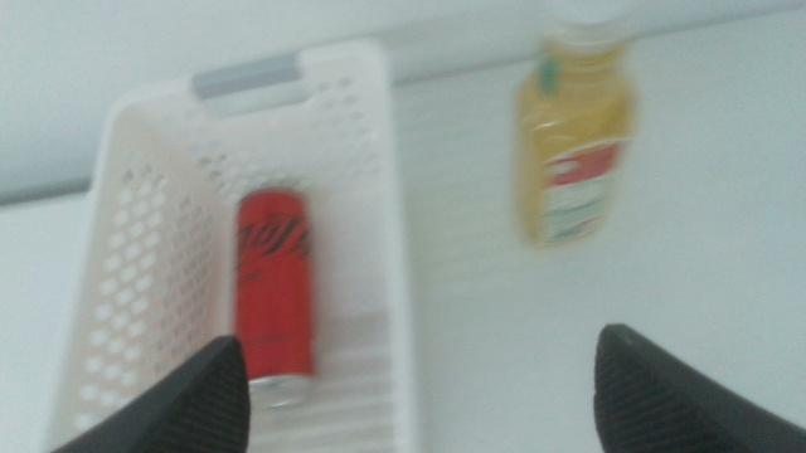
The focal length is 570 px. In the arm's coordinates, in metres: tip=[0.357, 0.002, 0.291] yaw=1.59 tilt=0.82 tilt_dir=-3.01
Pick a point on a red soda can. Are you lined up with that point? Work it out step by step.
Red soda can: pixel (272, 306)
Where the gripper would land, going straight down: below the picture
Offset right in the picture: about -0.117 m
Offset up in the picture: about 0.090 m
Picture right, in the arm's axes = (cos(yaw), sin(yaw)) = (cos(1.59), sin(1.59)) = (-0.019, 1.000)
Picture up, in the arm's axes = (-sin(yaw), cos(yaw)) = (-1.000, -0.019)
Move = offset right * picture right + offset up * picture up = -0.117 * (-0.019, 1.000) + 0.090 * (-1.000, -0.019) = (-0.088, -0.119) m
Target = tip + move = (0.357, 0.002) + (-0.088, -0.119) = (0.269, -0.117) m
Length of the move = sqrt((-0.088)^2 + (-0.119)^2) = 0.148 m
Lined up (within 0.02 m)? 0.148 >= 0.02, so no
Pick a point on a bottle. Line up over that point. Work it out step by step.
Bottle: pixel (574, 95)
Where the gripper would land, going straight down: below the picture
Offset right in the picture: about 0.071 m
Offset up in the picture: about 0.159 m
Picture right, in the arm's axes = (cos(yaw), sin(yaw)) = (cos(1.59), sin(1.59)) = (-0.019, 1.000)
Picture up, in the arm's axes = (-sin(yaw), cos(yaw)) = (-1.000, -0.019)
Move = offset right * picture right + offset up * picture up = 0.071 * (-0.019, 1.000) + 0.159 * (-1.000, -0.019) = (-0.160, 0.068) m
Target = tip + move = (0.357, 0.002) + (-0.160, 0.068) = (0.197, 0.070) m
Length of the move = sqrt((-0.160)^2 + 0.068^2) = 0.174 m
Already lined up (within 0.02 m)? 0.174 >= 0.02, so no
